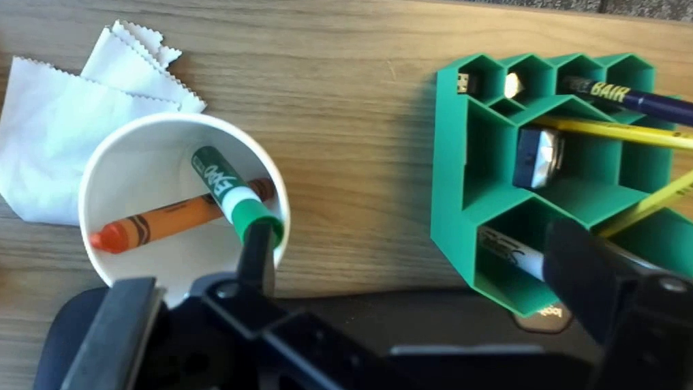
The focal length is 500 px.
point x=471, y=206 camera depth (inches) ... 10.2
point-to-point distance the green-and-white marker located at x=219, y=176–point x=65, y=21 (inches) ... 6.0
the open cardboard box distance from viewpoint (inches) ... Open cardboard box not visible
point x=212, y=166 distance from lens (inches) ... 10.2
